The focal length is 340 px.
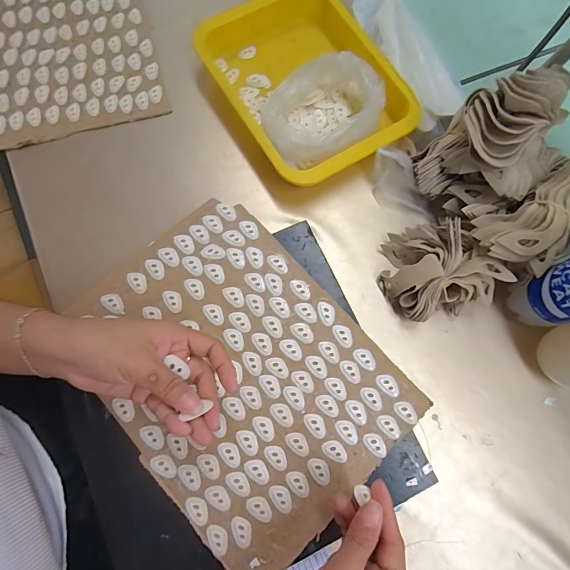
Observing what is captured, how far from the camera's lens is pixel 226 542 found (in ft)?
1.032

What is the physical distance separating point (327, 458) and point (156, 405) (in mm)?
172

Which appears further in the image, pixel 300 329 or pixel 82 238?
pixel 82 238

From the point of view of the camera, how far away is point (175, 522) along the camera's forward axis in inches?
12.61

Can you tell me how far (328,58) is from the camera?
401 millimetres

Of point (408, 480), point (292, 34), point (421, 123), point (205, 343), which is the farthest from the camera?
point (292, 34)

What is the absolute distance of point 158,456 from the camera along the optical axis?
12.95 inches

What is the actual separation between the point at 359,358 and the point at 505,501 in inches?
8.34

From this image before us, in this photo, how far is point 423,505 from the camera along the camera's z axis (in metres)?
0.354

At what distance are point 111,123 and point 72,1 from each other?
19.9 centimetres

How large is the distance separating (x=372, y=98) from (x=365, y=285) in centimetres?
21.8

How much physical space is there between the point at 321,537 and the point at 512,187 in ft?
1.260

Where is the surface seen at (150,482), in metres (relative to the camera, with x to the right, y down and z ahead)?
(-0.129, 0.189, 0.331)

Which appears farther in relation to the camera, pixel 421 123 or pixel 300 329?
pixel 421 123

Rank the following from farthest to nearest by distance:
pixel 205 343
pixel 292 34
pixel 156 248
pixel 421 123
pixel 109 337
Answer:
pixel 292 34
pixel 421 123
pixel 156 248
pixel 205 343
pixel 109 337

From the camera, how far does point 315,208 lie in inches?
16.78

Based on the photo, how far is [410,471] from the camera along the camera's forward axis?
339 millimetres

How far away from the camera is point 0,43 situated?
45.3 cm

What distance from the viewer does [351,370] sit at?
355 millimetres

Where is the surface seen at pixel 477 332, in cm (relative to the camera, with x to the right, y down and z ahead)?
(22.1, 5.5, 39.7)

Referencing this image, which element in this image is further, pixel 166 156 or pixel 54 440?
pixel 166 156

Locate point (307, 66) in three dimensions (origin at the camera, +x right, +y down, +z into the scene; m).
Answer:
(0.026, -0.258, 0.406)

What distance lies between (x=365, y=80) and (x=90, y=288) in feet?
1.299
